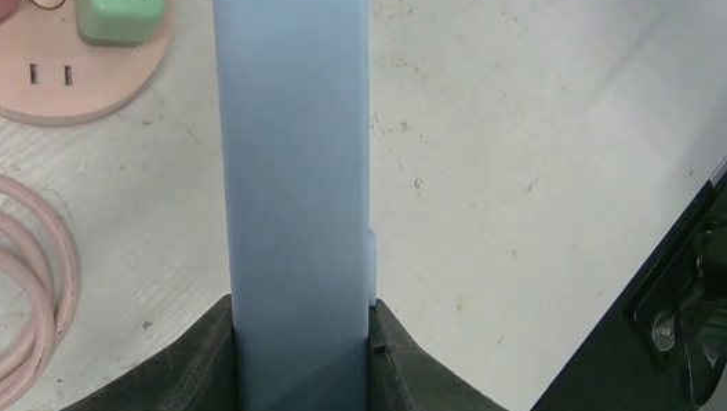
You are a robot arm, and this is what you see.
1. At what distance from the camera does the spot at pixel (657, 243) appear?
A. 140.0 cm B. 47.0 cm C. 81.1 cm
B
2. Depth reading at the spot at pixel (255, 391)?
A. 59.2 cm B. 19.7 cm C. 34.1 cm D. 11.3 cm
D
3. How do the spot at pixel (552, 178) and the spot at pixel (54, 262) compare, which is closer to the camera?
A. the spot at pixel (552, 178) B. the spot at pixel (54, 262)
B
